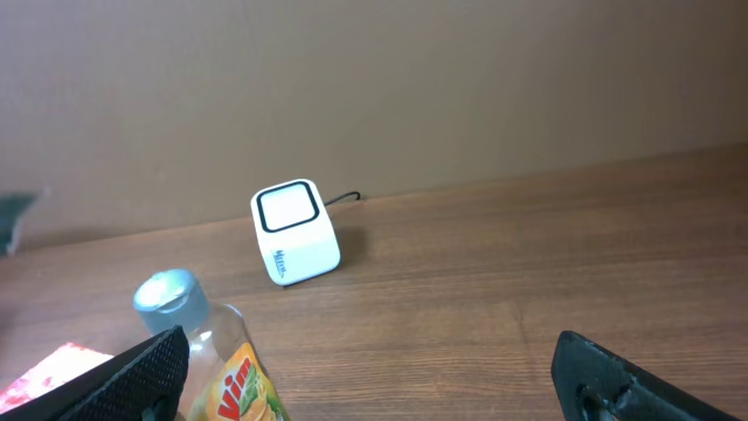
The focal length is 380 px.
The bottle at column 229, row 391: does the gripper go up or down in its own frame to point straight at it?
To aim directly at the bottle at column 229, row 391, the end effector must shift, in its own frame, down.

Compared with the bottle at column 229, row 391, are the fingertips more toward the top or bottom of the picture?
The fingertips are nearer the top of the picture than the bottle at column 229, row 391.

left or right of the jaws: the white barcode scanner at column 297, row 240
I'm going with left.

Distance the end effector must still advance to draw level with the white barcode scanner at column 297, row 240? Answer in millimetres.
The white barcode scanner at column 297, row 240 is 319 millimetres ahead.

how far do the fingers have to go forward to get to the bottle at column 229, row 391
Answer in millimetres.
75 millimetres forward.

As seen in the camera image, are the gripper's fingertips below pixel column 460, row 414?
No.

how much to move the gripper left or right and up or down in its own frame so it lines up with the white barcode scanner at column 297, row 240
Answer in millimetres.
The gripper should go 88 millimetres left and 147 millimetres down.

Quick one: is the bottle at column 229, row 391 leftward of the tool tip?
yes

